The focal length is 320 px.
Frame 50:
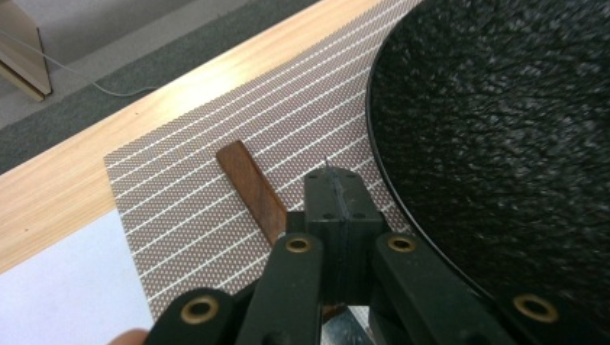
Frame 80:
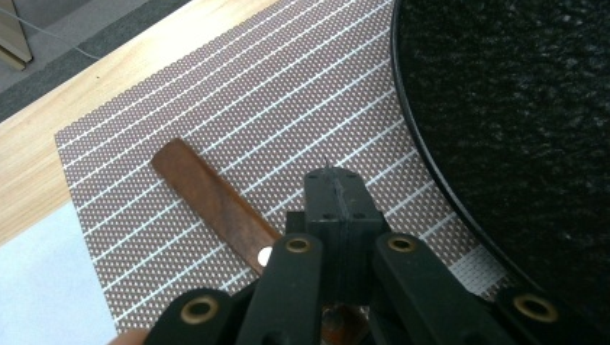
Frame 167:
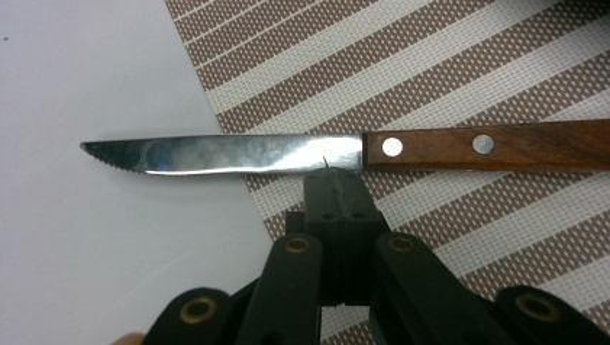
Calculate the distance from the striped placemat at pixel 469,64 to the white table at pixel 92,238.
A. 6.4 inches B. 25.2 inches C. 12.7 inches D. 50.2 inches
A

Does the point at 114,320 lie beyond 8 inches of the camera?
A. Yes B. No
B

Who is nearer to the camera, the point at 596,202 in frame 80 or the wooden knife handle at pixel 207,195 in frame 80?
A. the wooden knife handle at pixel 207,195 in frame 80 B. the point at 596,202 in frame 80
B

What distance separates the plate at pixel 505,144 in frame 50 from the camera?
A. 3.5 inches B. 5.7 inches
B

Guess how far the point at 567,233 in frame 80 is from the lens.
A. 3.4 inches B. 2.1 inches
A

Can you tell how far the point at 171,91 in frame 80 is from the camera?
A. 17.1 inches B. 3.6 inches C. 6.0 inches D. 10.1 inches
C

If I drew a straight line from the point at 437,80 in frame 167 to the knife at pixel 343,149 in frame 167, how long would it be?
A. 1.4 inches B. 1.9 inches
B

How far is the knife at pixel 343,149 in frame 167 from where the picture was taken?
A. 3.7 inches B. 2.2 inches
A

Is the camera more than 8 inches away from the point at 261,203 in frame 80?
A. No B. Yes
A

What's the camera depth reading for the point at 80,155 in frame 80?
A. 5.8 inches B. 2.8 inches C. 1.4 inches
A

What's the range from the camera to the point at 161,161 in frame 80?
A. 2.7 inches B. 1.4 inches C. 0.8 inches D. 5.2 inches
D

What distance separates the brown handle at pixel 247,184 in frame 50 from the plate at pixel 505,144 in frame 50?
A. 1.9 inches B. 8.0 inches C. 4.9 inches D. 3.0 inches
C

